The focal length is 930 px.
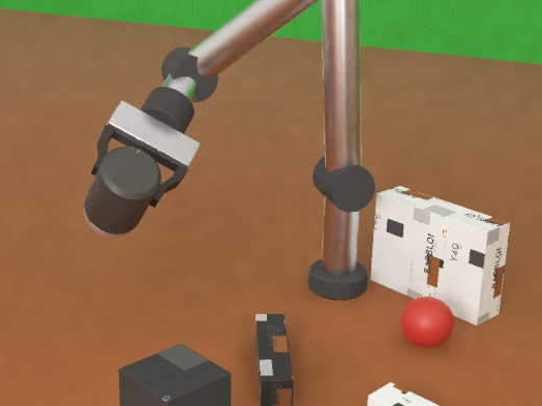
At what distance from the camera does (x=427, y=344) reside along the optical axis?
51.21 inches

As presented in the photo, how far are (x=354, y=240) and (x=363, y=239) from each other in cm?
25.0

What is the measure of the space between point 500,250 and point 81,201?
0.858m

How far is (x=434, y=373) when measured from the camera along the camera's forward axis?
125.7cm

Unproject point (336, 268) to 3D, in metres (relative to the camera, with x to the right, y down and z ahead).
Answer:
(0.104, 0.103, 1.459)

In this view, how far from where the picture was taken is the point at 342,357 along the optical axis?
129.1 centimetres

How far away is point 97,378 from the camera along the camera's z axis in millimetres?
1226

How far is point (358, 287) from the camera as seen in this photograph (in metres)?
1.460

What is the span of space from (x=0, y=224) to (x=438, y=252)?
81.4 centimetres

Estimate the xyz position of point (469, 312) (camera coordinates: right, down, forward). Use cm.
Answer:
(29.9, 16.6, 139.4)

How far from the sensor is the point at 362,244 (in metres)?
1.676

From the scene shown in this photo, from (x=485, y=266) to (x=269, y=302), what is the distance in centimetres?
33.6

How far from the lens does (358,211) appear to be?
4.729 feet

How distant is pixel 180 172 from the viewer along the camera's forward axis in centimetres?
135.7

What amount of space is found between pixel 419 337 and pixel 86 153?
3.596 feet

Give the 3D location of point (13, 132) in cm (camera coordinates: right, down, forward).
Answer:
(-62.7, -17.1, 227.8)

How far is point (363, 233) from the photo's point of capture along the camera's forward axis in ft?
5.651
